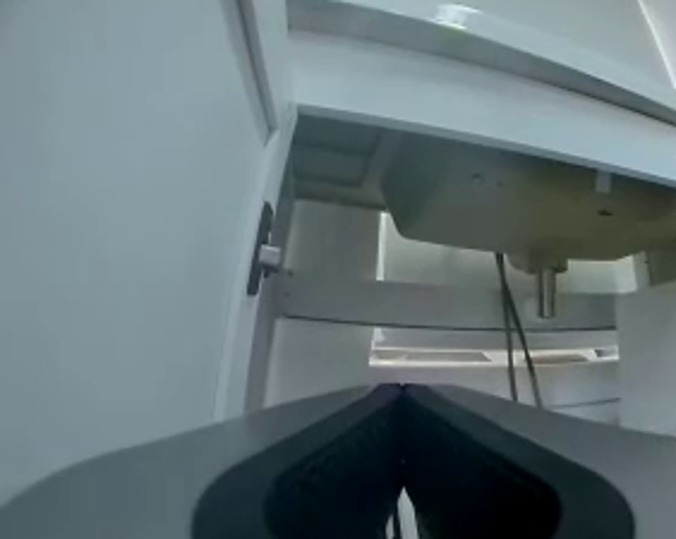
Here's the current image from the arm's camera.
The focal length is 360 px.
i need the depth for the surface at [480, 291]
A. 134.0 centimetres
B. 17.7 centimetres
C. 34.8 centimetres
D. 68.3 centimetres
D.
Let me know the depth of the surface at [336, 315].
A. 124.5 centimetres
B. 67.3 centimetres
B.
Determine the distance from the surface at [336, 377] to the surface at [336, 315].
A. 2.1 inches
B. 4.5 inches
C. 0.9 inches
B.
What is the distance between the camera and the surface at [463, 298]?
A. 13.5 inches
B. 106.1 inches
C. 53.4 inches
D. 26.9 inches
D.
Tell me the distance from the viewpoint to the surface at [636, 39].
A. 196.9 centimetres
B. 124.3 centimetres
B.
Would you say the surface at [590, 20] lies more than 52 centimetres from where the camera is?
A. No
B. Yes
B.
